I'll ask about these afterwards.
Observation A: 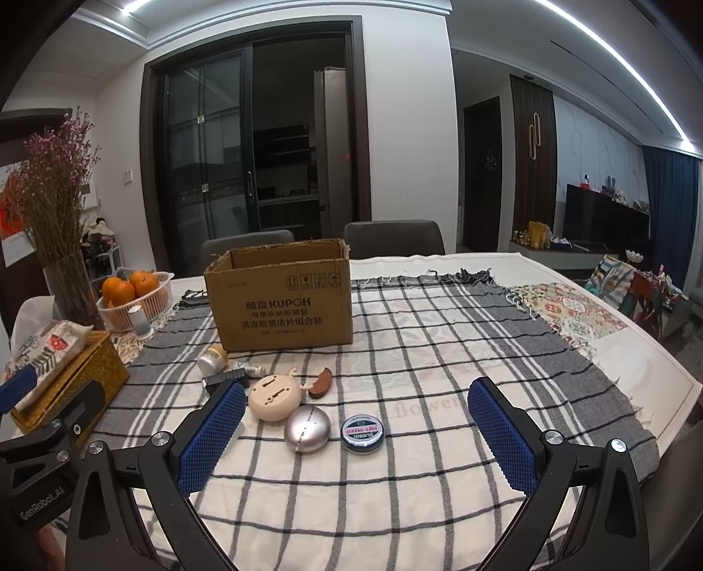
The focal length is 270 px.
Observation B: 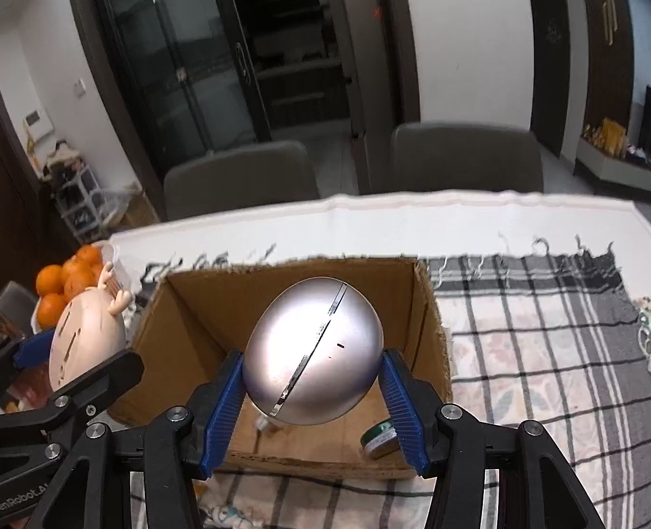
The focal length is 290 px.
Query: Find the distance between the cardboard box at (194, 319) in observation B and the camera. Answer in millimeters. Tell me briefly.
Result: That's 289 mm.
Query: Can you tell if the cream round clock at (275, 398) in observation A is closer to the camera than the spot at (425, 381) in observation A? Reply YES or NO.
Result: YES
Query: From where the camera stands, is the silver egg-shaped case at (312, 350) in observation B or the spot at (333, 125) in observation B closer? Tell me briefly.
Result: That's the silver egg-shaped case at (312, 350) in observation B.
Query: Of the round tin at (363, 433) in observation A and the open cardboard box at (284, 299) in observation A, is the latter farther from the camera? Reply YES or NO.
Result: YES
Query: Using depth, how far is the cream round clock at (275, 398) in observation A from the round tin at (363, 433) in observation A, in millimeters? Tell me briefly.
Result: My estimate is 113 mm.
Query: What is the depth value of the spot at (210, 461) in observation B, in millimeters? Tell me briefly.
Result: Depth: 61 mm.
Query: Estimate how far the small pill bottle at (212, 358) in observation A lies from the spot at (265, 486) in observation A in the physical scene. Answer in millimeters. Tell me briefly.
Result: It comes to 222 mm.
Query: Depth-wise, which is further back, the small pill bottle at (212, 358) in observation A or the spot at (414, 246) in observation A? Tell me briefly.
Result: The spot at (414, 246) in observation A is the farther one.
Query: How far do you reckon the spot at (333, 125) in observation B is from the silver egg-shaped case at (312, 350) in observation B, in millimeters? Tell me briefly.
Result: Straight line: 3291 mm.
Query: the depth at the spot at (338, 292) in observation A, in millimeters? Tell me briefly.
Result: Somewhere near 406 mm.
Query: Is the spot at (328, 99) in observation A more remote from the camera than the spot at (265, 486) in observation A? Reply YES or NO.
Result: YES
